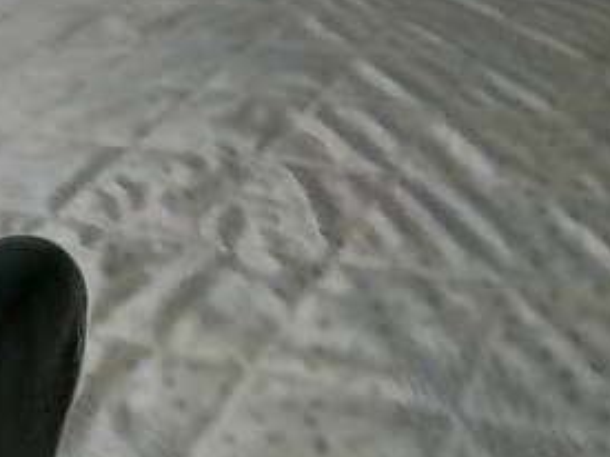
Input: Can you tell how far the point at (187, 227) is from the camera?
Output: 51.8 centimetres
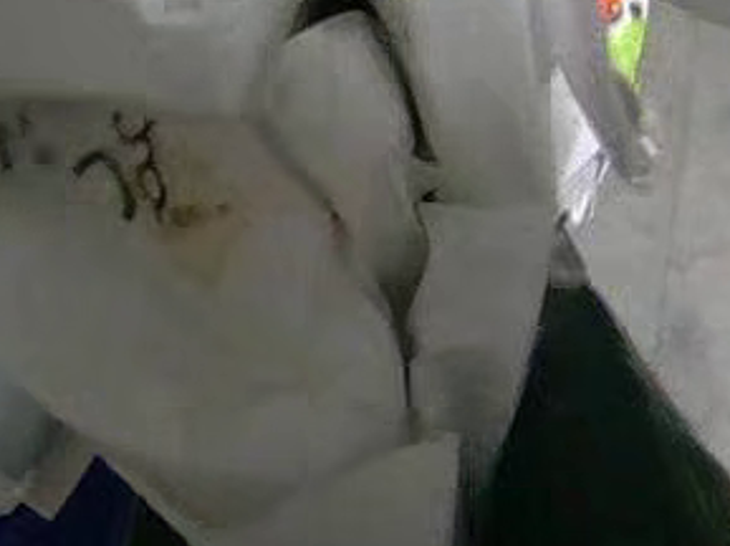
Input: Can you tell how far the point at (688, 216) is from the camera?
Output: 67.8 centimetres
